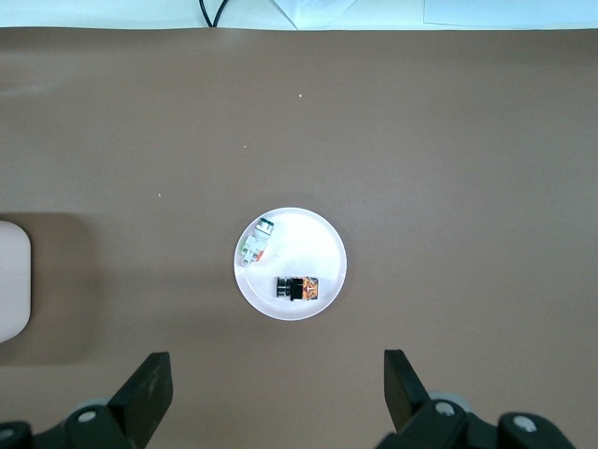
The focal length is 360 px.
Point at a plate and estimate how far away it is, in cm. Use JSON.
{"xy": [304, 247], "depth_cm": 61.0}
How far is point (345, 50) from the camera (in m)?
0.621
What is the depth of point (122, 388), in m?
0.119
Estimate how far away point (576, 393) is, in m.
0.600
